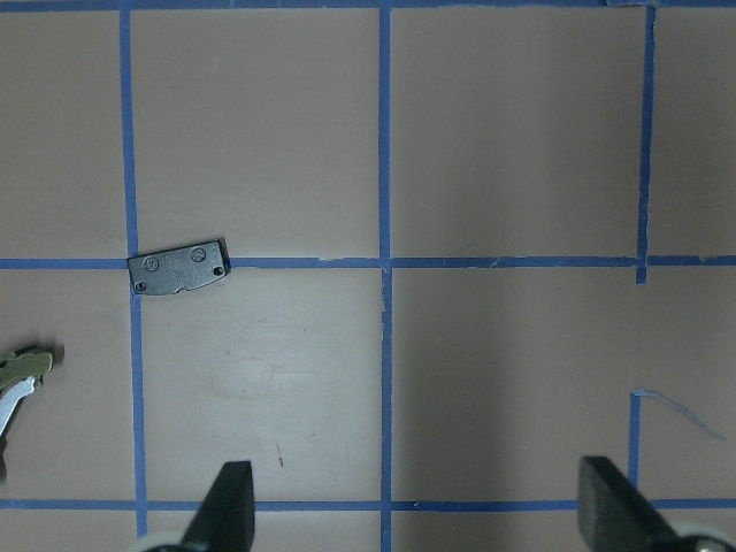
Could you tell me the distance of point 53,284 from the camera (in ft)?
1.68

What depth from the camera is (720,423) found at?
0.52 meters

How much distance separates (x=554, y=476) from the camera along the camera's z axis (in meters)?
0.52

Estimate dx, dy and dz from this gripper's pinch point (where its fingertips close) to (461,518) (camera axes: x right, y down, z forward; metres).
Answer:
(0.077, 0.178, 0.364)

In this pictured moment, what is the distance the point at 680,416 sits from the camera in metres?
0.52

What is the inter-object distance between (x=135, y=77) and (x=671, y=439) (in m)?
0.62

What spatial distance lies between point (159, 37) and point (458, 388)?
43.3cm

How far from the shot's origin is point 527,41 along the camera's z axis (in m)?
0.49

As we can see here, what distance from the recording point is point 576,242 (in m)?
0.50

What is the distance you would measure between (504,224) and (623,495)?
400 millimetres

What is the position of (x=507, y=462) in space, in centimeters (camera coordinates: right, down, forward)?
(13.3, 18.0, 52.0)

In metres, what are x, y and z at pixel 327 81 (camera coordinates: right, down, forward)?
(-0.041, -0.183, 0.495)

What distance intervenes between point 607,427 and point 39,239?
57.5cm

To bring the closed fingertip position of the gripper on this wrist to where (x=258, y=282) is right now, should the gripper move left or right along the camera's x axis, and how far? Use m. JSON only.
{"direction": "left", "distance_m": 0.120}

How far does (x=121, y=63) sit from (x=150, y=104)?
0.04 m

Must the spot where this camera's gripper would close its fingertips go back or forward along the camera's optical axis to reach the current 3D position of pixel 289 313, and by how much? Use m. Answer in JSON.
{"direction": "forward", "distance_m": 0.351}

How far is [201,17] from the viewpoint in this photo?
49.1 cm

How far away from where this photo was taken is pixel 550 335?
51.0 centimetres

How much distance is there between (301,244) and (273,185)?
0.06m

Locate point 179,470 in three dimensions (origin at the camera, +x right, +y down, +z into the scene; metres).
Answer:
(-0.188, 0.189, 0.523)

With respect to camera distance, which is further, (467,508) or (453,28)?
(467,508)

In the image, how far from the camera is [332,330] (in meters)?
0.51

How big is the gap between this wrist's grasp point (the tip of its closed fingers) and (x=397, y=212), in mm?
364

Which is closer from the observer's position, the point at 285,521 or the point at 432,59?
the point at 432,59

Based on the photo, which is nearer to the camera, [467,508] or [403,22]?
[403,22]
